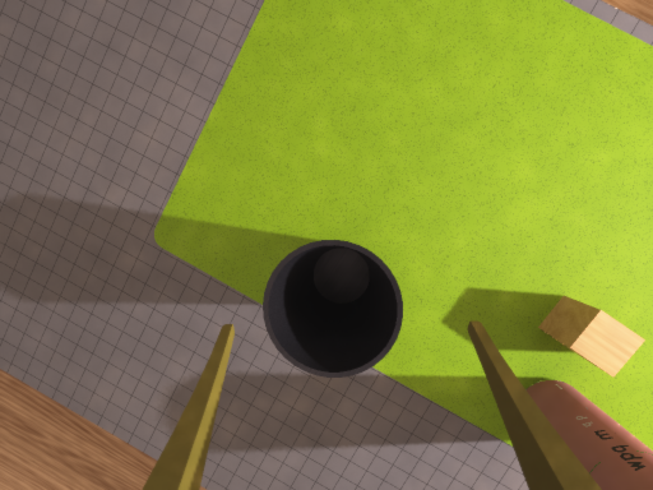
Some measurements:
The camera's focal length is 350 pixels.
Query: Taking depth into account, what's the distance between the can at (594,438) and the cup at (333,308) in inches? Roughly is fine.
Result: 7
Query: Estimate depth: the can at (594,438). Use inches. Roughly is fine.
Result: 8
Query: Camera distance of the spot at (375,171) in inches? Roughly is fine.
Result: 11
Query: Distance from the block at (592,334) to the spot at (246,47) in inches? Roughly is fine.
Result: 13
